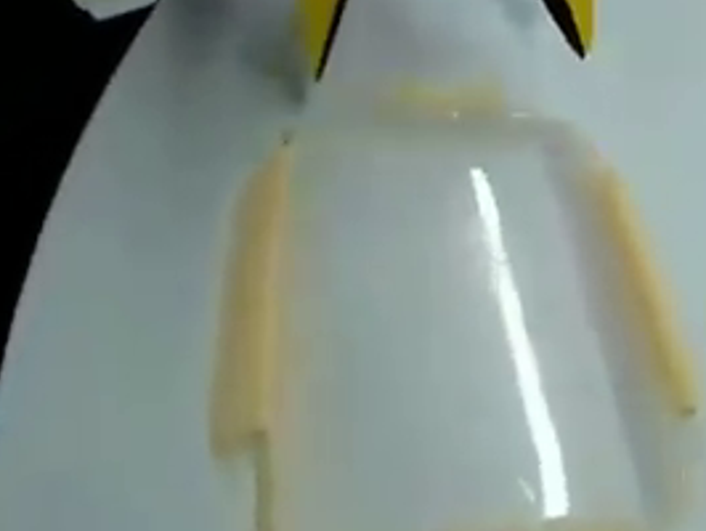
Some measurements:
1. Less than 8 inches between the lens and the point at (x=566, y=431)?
yes
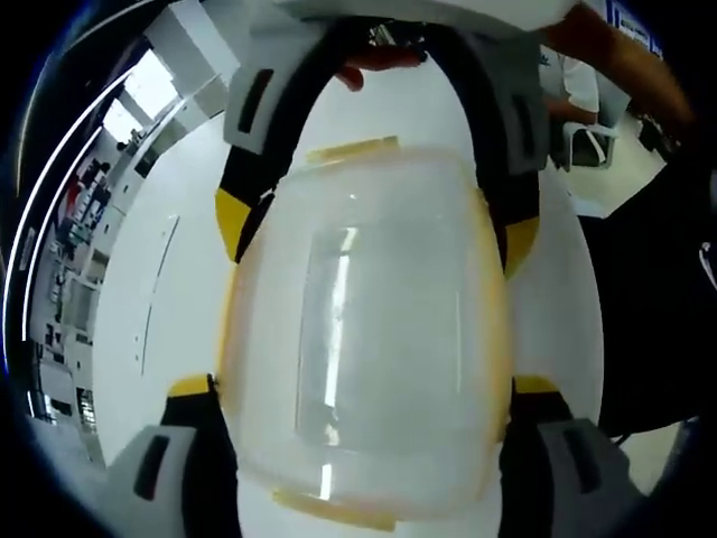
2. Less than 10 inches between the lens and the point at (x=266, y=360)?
yes
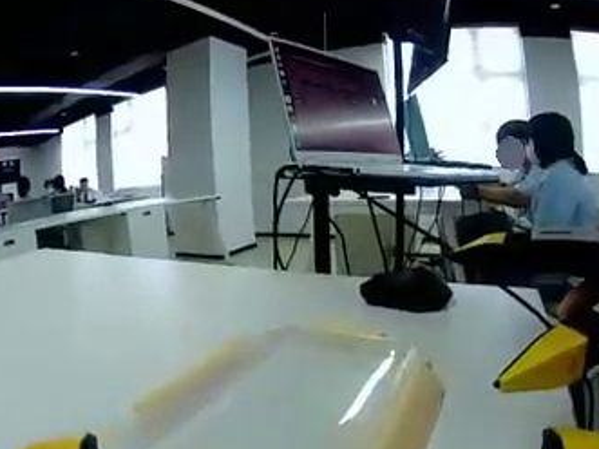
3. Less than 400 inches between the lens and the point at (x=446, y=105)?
yes
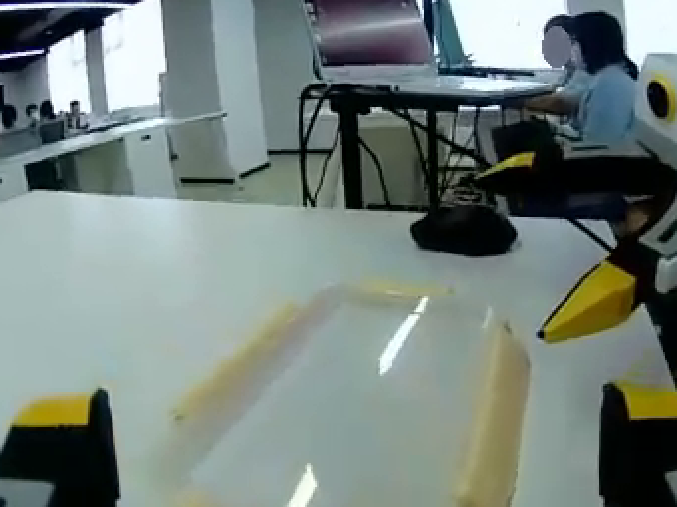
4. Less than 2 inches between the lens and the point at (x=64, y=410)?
no
